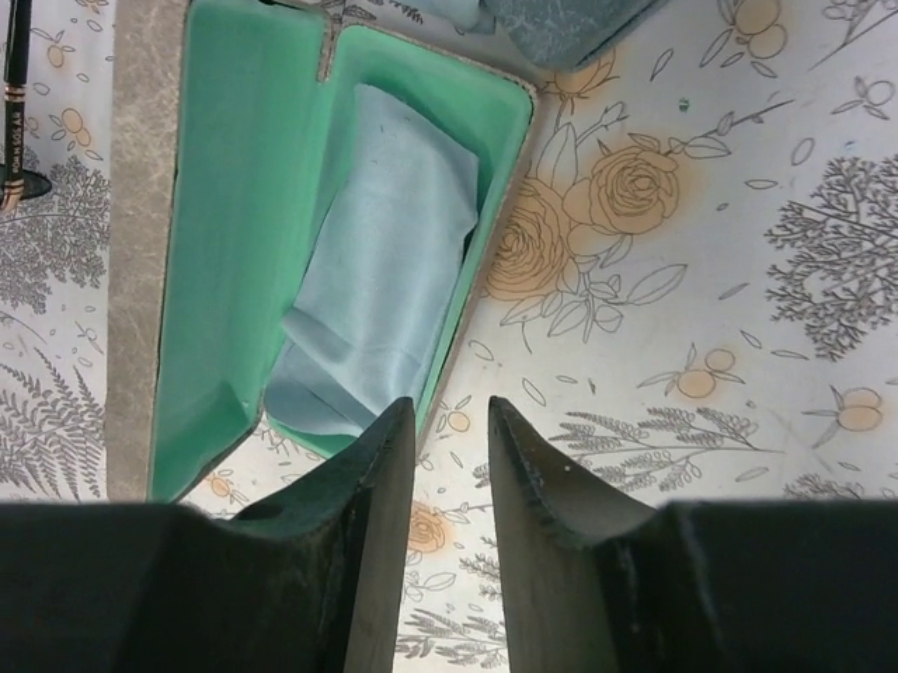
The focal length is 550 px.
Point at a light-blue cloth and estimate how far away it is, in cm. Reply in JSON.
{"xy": [362, 323], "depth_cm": 20.4}
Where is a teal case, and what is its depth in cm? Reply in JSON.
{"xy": [270, 80], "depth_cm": 14.8}
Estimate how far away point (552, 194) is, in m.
0.175
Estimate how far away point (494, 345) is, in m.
0.202
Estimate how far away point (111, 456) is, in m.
0.165
